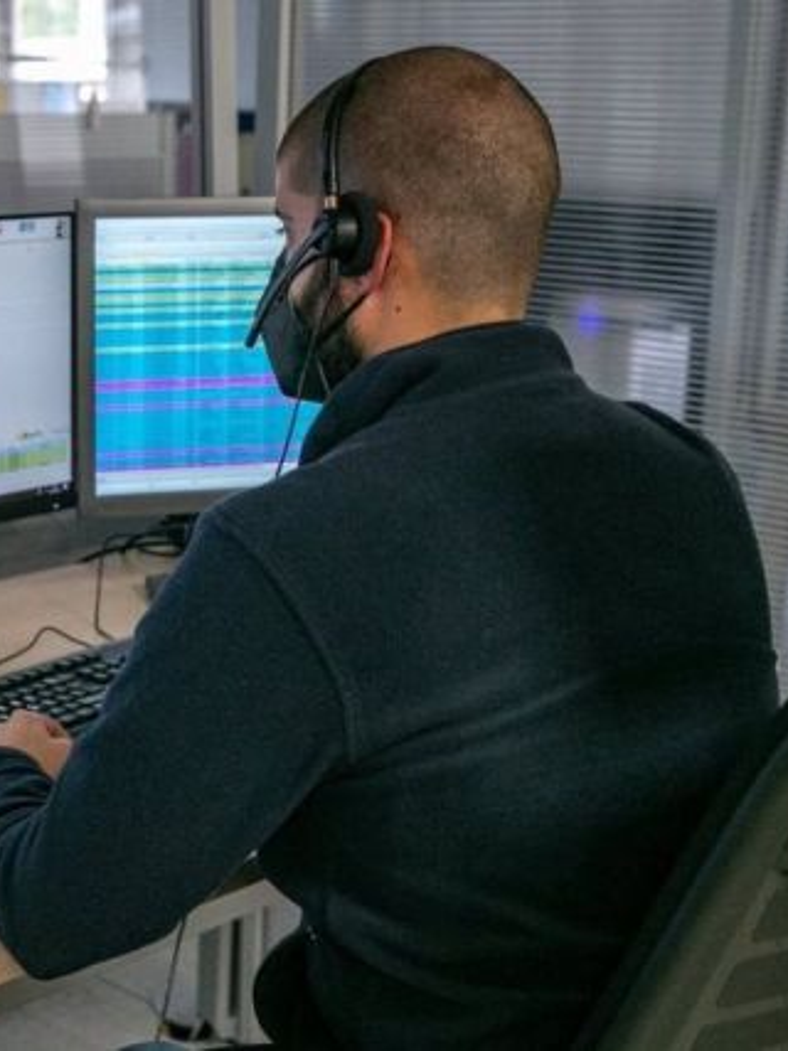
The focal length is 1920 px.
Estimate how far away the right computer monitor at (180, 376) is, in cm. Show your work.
Endpoints: (190, 198), (190, 513)
Physical span ≈ 38.4 cm
Apparent span = 513 - 198 = 315 px
Distance = focal length * physical span / apparent span = 1920 * 38.4 / 315 = 234.1 cm
